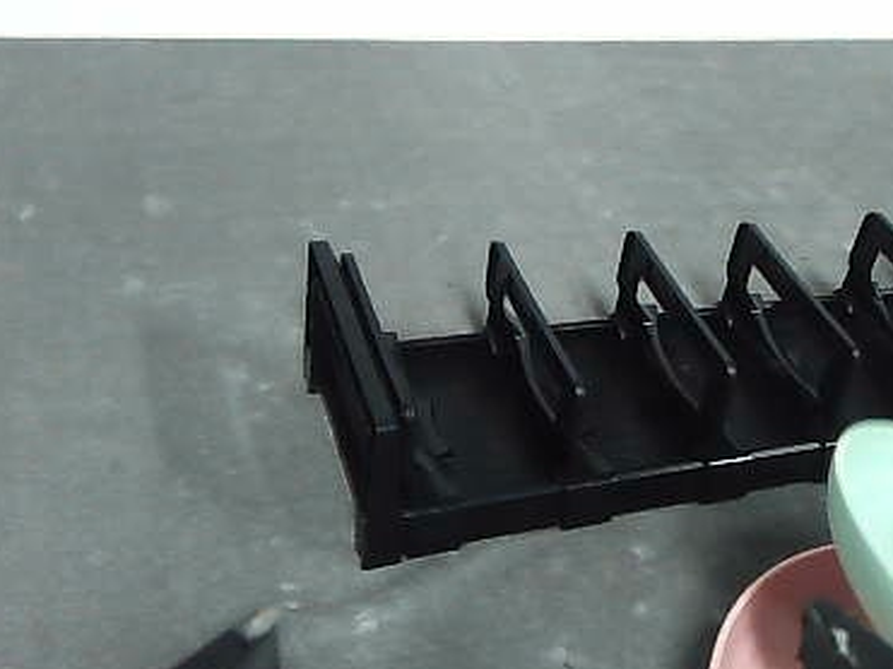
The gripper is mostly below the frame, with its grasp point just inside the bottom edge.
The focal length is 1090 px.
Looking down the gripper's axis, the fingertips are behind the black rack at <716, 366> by 32.8 cm.
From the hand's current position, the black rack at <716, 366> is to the right.
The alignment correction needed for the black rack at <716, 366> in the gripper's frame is 7.2 cm to the right and 8.5 cm down.
